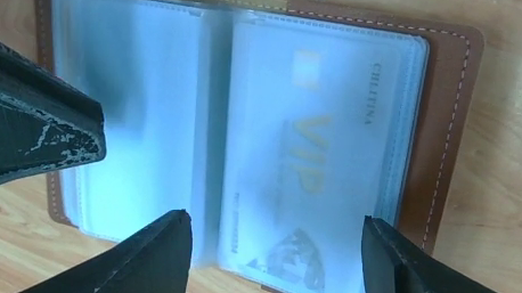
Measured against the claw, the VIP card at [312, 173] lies right.
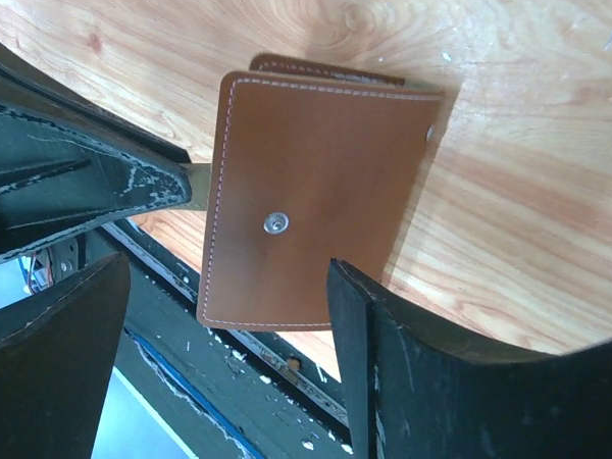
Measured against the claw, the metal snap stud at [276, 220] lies right.
